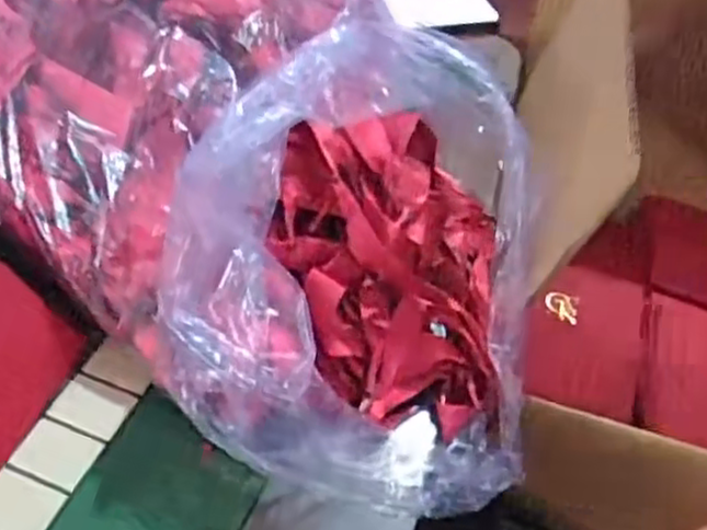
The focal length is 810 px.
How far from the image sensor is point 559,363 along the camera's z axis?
691 mm

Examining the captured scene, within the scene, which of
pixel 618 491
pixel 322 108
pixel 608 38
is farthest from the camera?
pixel 608 38

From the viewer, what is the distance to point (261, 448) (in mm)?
399

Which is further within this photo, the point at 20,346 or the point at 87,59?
the point at 87,59

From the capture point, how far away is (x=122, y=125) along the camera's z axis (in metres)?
0.438

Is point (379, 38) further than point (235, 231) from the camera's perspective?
Yes

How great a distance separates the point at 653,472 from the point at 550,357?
0.192 m

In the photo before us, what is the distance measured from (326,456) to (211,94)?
0.209 metres

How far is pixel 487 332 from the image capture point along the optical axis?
48.0cm

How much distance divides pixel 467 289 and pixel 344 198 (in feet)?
0.319

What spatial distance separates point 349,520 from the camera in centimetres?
42.2

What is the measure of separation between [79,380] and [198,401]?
9.5 centimetres

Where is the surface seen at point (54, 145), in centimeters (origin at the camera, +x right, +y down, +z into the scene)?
(-16.9, -6.8, 45.2)

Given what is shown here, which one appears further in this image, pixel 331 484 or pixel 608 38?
pixel 608 38

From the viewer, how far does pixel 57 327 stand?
0.456 m

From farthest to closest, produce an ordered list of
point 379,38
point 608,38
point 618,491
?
1. point 608,38
2. point 618,491
3. point 379,38

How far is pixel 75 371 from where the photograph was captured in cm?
45.8

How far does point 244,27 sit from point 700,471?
382 millimetres

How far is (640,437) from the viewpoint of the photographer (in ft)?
1.644

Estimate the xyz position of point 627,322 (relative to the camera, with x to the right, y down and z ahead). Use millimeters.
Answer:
(235, 48, 702)

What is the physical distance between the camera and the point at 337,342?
44.1cm

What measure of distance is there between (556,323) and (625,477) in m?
0.205

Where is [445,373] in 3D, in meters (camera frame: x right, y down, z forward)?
(0.052, 0.061, 0.465)
